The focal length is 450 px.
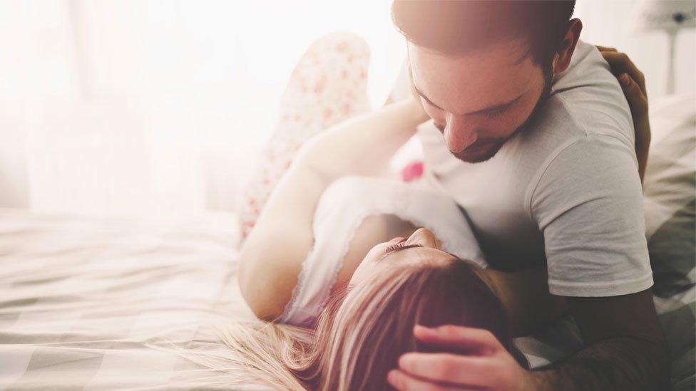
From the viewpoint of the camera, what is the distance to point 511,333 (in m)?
0.41

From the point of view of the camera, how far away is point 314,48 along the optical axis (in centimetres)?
89

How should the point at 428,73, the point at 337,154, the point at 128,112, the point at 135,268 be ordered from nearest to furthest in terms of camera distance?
the point at 428,73
the point at 337,154
the point at 135,268
the point at 128,112

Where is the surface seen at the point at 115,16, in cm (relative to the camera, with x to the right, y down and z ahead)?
(-83, -64, 162)

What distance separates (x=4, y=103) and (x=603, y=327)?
2.01m

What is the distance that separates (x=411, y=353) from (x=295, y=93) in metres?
0.67

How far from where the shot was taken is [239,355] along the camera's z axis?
507mm

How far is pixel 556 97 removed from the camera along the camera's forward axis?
1.72 ft

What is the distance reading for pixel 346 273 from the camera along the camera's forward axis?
1.48 ft

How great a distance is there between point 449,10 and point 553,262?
0.28 meters

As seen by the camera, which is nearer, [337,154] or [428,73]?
[428,73]

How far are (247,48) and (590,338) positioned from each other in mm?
1245

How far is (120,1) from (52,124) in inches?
20.7

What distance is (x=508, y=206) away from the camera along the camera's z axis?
549mm

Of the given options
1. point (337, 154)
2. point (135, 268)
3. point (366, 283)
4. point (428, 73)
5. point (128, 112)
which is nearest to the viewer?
point (366, 283)

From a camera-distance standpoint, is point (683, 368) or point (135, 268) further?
point (135, 268)

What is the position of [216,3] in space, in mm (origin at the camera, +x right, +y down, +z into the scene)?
(-421, -616, 1447)

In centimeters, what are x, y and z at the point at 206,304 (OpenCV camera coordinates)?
(-22, 17, 72)

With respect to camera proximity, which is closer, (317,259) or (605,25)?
(317,259)

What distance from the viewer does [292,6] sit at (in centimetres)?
111

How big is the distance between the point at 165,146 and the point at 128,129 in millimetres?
159

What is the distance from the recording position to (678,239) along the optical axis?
2.15 ft

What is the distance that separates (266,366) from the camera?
0.47m
